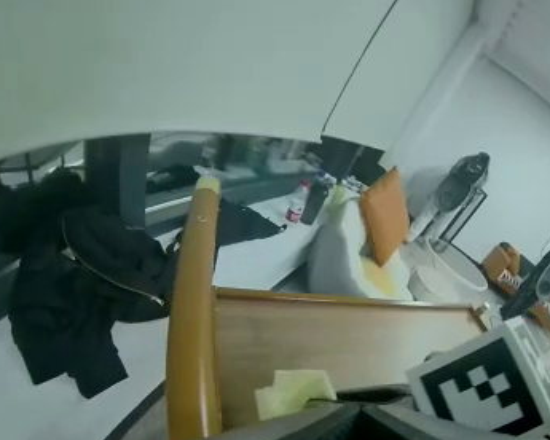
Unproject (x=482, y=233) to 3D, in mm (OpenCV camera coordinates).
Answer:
(3023, 18, 2764)

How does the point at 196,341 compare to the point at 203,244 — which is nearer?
the point at 196,341

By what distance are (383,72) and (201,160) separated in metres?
1.092

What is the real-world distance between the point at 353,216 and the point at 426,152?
8.745ft

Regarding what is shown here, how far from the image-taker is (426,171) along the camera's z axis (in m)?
3.078

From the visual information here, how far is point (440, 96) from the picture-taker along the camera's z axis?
2.138 meters

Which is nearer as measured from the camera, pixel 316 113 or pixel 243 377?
pixel 243 377

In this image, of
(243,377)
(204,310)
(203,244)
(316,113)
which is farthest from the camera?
(316,113)

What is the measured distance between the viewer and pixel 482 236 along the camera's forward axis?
2.766 metres

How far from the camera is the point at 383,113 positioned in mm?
1672

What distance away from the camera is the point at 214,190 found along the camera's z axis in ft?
0.909

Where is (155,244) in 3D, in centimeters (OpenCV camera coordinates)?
(-34.6, 5.7, 71.1)

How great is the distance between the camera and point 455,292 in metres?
1.386

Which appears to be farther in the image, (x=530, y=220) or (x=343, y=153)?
(x=530, y=220)

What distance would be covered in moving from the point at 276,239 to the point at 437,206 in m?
2.458

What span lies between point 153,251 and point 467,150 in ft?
12.149

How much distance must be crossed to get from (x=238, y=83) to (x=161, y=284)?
0.546 meters

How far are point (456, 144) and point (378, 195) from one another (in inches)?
102.84

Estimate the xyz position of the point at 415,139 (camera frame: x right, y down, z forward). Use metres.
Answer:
(1.435, -0.959, 2.368)

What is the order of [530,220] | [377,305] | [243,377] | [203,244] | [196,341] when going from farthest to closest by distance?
[530,220]
[377,305]
[243,377]
[203,244]
[196,341]

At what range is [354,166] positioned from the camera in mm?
2338

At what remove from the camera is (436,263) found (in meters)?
1.397

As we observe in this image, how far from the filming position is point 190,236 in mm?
207
